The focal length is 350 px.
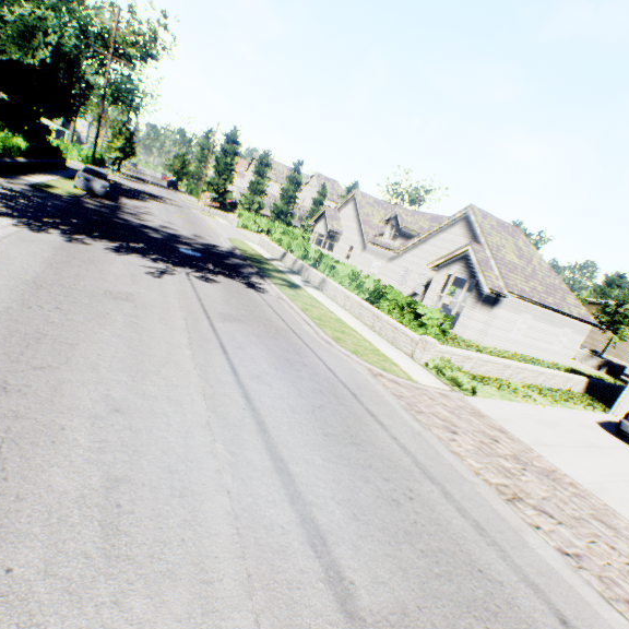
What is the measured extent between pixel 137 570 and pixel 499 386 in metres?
13.4

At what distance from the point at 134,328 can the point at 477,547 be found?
6.99 metres

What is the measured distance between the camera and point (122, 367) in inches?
222

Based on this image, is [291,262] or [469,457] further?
[291,262]

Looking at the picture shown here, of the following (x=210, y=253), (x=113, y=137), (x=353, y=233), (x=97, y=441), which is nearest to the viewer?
(x=97, y=441)

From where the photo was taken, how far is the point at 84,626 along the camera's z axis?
2431 mm

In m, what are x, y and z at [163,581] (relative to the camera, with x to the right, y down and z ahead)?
(-1.30, 2.29, 2.90)

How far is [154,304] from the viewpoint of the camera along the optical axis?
345 inches

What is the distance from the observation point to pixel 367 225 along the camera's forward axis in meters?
33.9

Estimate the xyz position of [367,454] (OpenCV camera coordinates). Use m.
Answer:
(0.88, 2.35, 5.82)

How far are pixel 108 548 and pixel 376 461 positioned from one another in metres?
3.97

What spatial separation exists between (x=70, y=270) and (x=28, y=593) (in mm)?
8302

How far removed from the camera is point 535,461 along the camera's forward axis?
8.03 metres

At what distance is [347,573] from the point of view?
3624 millimetres

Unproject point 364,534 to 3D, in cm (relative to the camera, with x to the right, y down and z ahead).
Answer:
(60, 266, 420)

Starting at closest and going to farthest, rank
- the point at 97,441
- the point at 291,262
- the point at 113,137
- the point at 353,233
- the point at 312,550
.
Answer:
the point at 312,550, the point at 97,441, the point at 291,262, the point at 353,233, the point at 113,137

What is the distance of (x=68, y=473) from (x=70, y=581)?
1.15 metres

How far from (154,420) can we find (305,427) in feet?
7.93

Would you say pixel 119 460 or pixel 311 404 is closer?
pixel 119 460

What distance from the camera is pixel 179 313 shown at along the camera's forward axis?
28.6 feet

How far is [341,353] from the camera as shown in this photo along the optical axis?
1034cm

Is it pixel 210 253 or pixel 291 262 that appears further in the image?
pixel 291 262

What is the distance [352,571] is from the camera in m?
3.67
